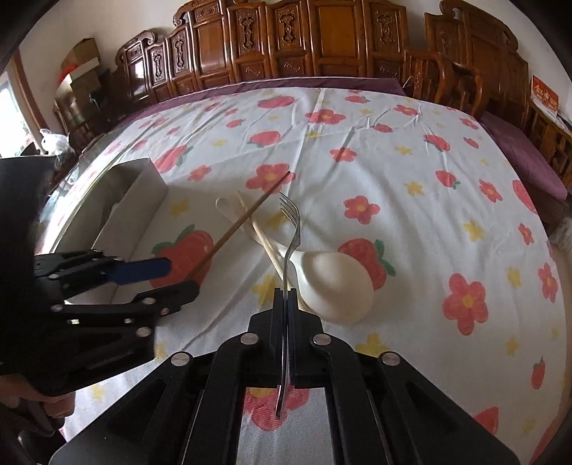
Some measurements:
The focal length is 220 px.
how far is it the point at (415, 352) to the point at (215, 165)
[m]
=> 0.313m.
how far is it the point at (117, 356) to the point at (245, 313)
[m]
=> 0.107m.
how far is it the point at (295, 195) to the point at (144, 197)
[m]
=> 0.182m.
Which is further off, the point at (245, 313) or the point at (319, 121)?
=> The point at (319, 121).
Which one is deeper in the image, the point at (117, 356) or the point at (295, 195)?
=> The point at (295, 195).
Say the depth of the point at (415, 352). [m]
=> 0.126m.
